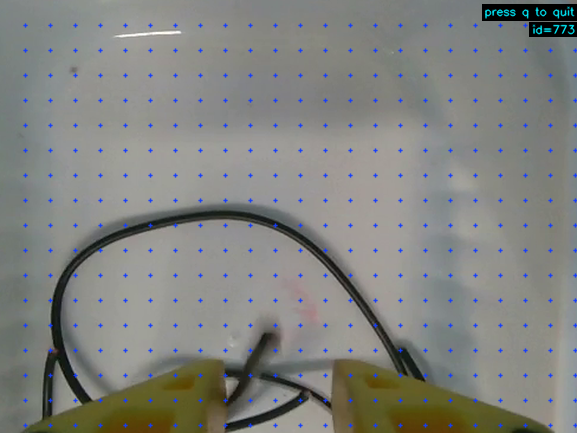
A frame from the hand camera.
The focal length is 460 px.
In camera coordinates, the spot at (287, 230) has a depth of 6.5 inches.
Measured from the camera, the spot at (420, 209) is 6.6 inches away.
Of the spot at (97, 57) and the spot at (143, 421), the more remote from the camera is the spot at (97, 57).
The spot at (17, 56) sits 5.1 inches from the camera.
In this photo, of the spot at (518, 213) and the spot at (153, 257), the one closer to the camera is the spot at (518, 213).
